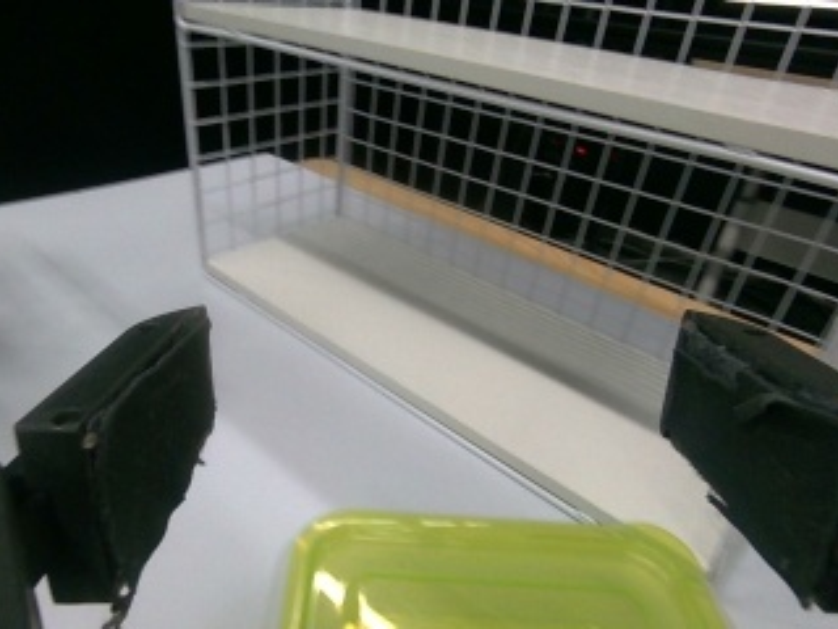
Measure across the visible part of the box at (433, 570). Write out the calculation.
Physical size ≈ 15.1 cm
Opposite edges: (289, 570), (700, 570)
Apparent size = 700 − 289 = 411 px
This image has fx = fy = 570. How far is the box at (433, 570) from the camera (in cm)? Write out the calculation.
Distance from the camera = focal length × physical size / apparent size = 570 × 15.1 / 411 = 20.9 cm
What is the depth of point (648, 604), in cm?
20.1
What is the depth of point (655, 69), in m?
0.29
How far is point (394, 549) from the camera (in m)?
0.21
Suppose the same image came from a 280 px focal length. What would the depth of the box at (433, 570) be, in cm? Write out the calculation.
Distance from the camera = focal length × physical size / apparent size = 280 × 15.1 / 411 = 10.3 cm
